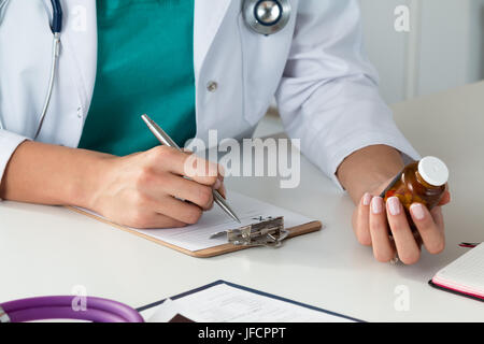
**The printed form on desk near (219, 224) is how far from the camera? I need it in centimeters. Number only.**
97.1

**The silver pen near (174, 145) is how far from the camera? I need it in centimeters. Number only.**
98.9

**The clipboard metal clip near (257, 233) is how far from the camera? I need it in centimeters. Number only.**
93.5

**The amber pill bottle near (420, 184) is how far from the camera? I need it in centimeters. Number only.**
86.6

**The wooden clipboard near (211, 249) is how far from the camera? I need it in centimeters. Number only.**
90.8

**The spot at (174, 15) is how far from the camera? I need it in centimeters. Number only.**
116.3

